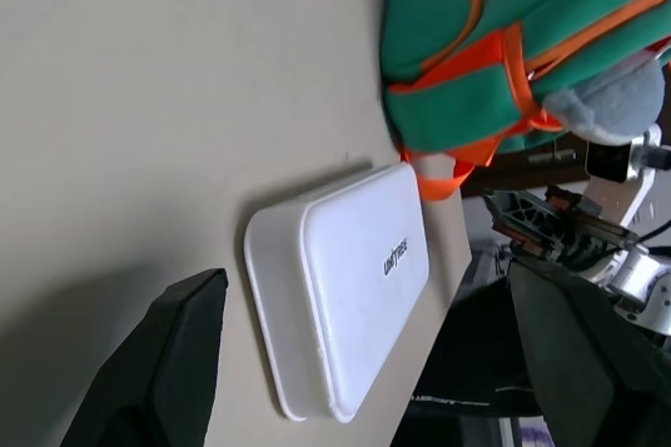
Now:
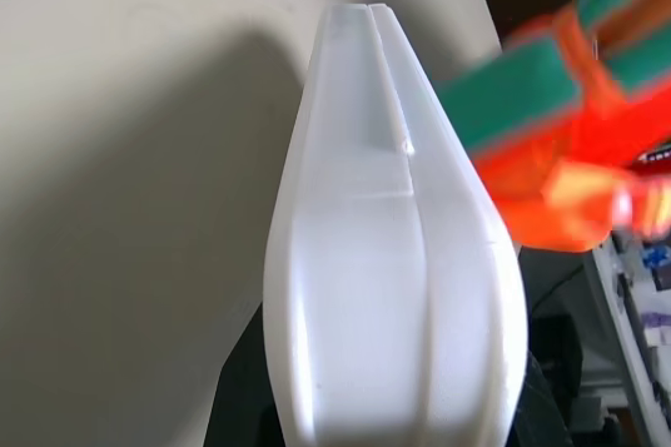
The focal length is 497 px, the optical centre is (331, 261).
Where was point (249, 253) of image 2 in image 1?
hidden
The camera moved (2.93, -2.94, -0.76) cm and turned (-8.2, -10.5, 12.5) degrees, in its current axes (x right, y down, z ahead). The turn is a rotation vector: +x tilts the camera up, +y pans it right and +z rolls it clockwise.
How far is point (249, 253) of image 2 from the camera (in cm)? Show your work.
Same point in image 1: hidden, so can't triangulate
Estimated depth: about 17.0 cm
